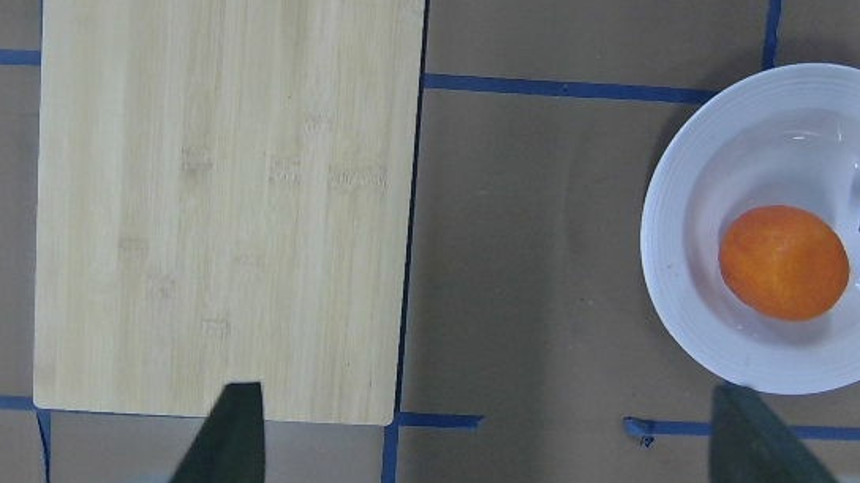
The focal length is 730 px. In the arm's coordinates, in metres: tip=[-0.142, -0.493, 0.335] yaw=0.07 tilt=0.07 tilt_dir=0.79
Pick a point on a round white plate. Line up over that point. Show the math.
Round white plate: at (819, 138)
Going straight down, the gripper lands at: (417, 199)
Gap right in the image ≈ 0.271 m
Gap up in the image ≈ 0.038 m
Image right, in the arm's axes = (cos(yaw), sin(yaw)) = (cos(0.07), sin(0.07)) = (0.998, 0.070)
Image up, in the arm's axes = (-sin(yaw), cos(yaw)) = (-0.070, 0.998)
Move = gap right × image right + gap up × image up = 0.271 × (0.998, 0.070) + 0.038 × (-0.070, 0.998) = (0.268, 0.057) m
Goal = tip + move = (-0.142, -0.493) + (0.268, 0.057) = (0.126, -0.436) m
Length of the move = √(0.268² + 0.057²) = 0.274 m
Lined up before the move (within 0.02 m)? 0.274 ≥ 0.02, so no
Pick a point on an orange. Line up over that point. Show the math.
Orange: at (784, 264)
Going straight down, the gripper lands at: (417, 199)
Gap right in the image ≈ 0.222 m
Gap up in the image ≈ -0.036 m
Image right, in the arm's axes = (cos(yaw), sin(yaw)) = (cos(0.07), sin(0.07)) = (0.998, 0.070)
Image up, in the arm's axes = (-sin(yaw), cos(yaw)) = (-0.070, 0.998)
Move = gap right × image right + gap up × image up = 0.222 × (0.998, 0.070) + (-0.036) × (-0.070, 0.998) = (0.224, -0.020) m
Goal = tip + move = (-0.142, -0.493) + (0.224, -0.020) = (0.082, -0.513) m
Length of the move = √(0.224² + (-0.020)²) = 0.225 m
Lined up before the move (within 0.02 m)? 0.225 ≥ 0.02, so no
